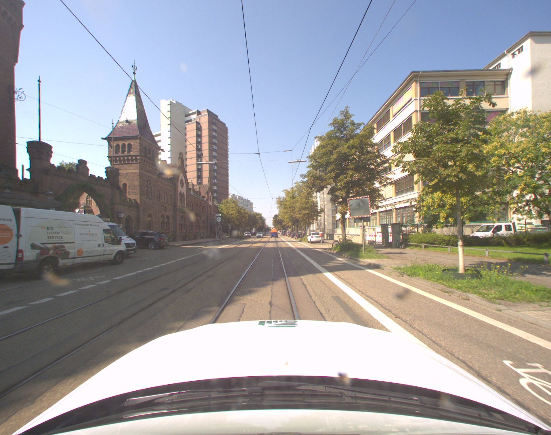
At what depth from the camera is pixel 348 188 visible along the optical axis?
17.2m

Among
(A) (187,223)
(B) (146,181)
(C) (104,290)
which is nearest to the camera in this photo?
(C) (104,290)

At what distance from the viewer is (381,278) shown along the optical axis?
7.66 metres

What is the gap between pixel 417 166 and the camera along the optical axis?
21.1 ft

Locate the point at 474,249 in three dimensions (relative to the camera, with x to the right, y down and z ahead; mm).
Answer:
(12000, 1903, 14515)

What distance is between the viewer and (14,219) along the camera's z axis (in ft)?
26.3

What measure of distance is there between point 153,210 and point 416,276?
28804 mm

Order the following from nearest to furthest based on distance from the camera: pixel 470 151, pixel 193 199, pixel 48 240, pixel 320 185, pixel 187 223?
pixel 470 151 < pixel 48 240 < pixel 320 185 < pixel 187 223 < pixel 193 199

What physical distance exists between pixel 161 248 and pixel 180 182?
18.2 m

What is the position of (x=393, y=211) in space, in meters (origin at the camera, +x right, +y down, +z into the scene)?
(18.46, -0.92, 38.07)

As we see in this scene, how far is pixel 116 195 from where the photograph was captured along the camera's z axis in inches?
919

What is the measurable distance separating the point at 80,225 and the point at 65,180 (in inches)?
467

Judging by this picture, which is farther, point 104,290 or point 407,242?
point 407,242

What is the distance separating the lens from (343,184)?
16835mm

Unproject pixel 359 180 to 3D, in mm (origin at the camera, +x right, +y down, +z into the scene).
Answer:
(5864, -2518, 17088)

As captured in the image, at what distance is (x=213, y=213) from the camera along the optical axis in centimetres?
5721

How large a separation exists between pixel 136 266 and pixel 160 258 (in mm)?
3668

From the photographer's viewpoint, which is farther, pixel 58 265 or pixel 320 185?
pixel 320 185

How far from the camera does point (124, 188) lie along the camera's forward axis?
27161 millimetres

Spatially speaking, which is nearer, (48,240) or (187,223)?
(48,240)

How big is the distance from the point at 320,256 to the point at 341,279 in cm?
670

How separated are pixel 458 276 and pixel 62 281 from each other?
12.7 metres

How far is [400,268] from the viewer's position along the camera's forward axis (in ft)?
28.0
